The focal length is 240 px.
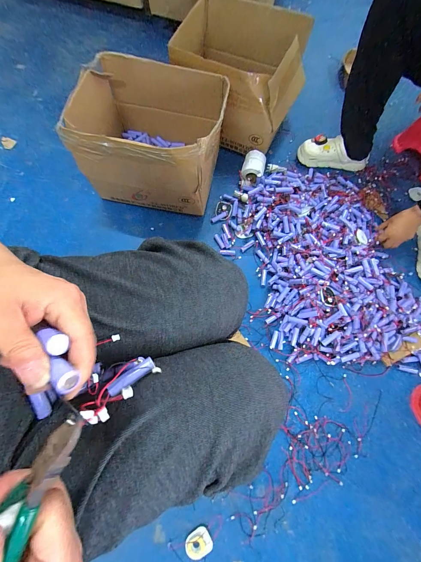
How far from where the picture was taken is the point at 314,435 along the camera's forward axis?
0.62 meters

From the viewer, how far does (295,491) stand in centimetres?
58.3

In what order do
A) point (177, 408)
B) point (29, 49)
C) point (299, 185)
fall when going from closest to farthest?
point (177, 408) → point (299, 185) → point (29, 49)

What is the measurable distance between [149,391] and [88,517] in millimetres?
106

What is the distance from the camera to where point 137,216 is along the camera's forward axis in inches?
30.60

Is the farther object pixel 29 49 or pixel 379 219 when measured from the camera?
pixel 29 49

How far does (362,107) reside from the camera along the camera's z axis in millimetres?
728

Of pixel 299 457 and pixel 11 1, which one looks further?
pixel 11 1

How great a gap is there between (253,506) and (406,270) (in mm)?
776

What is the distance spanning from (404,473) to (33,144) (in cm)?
146.2

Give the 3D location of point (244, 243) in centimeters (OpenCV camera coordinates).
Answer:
(10.8, -11.8, 77.2)

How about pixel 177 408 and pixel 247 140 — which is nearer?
pixel 177 408

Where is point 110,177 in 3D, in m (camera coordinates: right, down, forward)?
(-0.266, -0.274, 0.646)

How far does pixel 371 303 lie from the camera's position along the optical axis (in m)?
0.65

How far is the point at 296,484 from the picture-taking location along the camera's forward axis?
58.7cm

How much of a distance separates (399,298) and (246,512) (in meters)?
0.68

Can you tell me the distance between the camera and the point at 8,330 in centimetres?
15.0

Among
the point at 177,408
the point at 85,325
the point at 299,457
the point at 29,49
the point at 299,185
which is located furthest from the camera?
the point at 29,49

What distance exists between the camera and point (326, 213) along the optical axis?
76.1cm

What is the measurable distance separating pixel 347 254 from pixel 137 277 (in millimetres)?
639

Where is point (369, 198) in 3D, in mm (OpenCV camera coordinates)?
(533, -275, 813)

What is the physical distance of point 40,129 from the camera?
0.85 m

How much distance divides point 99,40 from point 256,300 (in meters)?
1.24
